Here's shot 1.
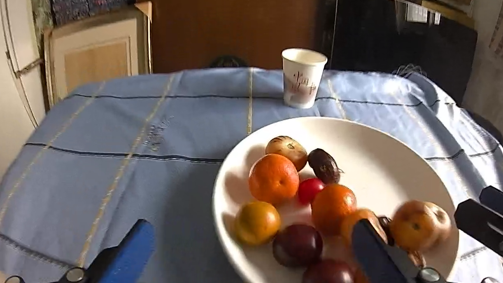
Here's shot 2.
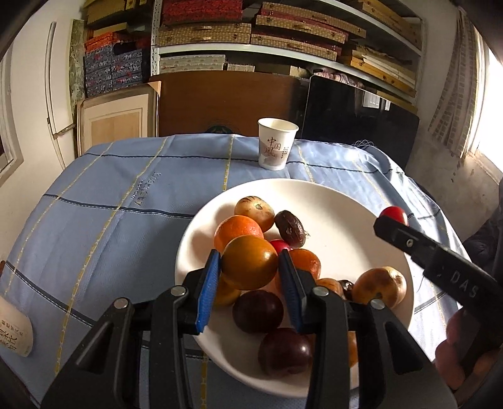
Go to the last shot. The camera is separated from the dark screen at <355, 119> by 98.7 cm.
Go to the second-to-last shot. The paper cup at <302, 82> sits 37.8 cm from the camera.
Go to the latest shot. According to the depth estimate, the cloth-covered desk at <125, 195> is 26.2 cm from the camera.
